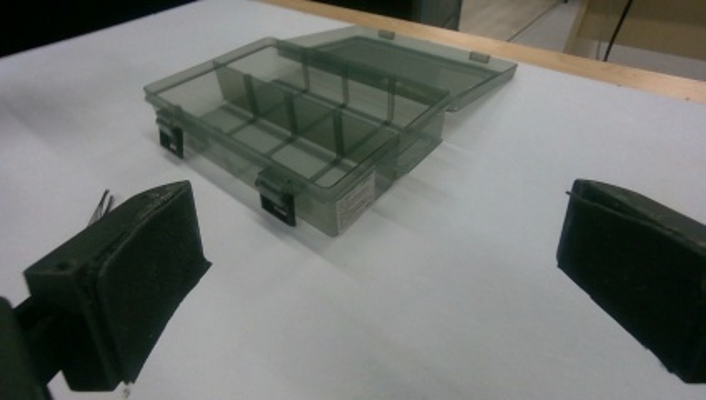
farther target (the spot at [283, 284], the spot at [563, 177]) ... spot at [563, 177]
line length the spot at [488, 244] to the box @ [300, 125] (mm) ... 162
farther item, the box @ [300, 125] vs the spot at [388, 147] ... box @ [300, 125]
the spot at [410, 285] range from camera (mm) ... 191
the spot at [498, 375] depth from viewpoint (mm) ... 156
